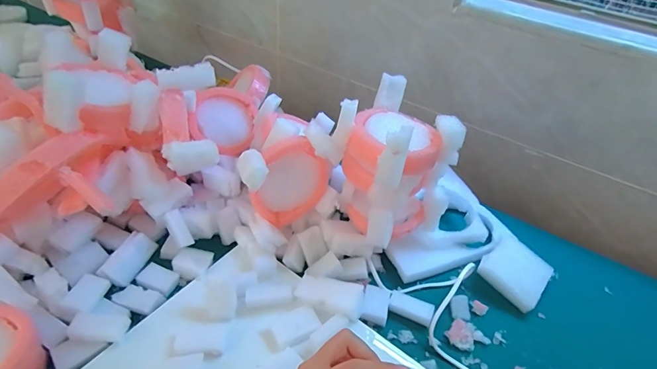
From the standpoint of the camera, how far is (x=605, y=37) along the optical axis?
520 millimetres

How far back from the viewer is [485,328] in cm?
45.2

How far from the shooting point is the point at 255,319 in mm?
427

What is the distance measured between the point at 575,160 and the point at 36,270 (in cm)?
73.9

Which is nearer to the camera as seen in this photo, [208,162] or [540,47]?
[208,162]

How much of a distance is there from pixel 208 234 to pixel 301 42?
1.553 ft

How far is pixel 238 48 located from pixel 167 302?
63.6 centimetres

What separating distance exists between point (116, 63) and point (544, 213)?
0.713m

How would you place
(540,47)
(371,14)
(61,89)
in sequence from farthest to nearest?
(371,14) > (540,47) > (61,89)

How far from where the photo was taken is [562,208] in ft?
2.241

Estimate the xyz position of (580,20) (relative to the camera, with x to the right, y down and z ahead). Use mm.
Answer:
(359, -233, 567)

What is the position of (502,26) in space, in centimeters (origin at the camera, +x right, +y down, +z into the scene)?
(25.6, -23.2, 58.6)

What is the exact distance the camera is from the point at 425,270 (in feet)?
1.622

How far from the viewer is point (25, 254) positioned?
42.2cm

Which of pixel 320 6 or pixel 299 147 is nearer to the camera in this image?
pixel 299 147

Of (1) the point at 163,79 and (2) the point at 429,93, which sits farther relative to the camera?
(2) the point at 429,93

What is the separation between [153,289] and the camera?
0.447 metres

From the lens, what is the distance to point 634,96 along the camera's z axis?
0.528 metres

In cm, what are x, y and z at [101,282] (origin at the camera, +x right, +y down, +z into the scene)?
(-24.9, 10.7, 43.6)

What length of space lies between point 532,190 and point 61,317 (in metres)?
0.701

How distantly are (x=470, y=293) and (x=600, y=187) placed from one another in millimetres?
320

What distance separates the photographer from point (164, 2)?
3.295 feet

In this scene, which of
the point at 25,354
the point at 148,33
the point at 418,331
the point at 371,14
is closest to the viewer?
the point at 25,354
